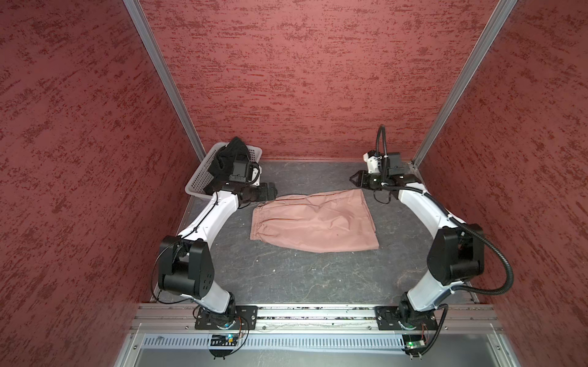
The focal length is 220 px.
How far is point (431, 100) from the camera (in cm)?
99.0
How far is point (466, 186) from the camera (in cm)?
91.1
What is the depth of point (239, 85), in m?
0.93
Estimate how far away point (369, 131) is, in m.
1.11
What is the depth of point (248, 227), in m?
0.97
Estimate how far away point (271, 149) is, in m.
1.22
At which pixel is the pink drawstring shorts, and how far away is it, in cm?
(330, 221), 94.5 cm
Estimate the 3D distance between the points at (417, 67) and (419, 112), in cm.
22.5
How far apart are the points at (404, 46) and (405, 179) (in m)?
0.52
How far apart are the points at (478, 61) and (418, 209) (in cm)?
69.1
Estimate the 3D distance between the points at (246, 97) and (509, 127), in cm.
97.1
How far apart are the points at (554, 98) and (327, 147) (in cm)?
80.9
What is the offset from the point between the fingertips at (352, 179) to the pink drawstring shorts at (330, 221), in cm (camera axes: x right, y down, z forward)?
-8.6, 17.7, 3.6
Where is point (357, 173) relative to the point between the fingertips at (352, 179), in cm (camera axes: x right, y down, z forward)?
0.2, -2.4, -6.9
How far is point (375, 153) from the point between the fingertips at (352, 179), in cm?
14.6
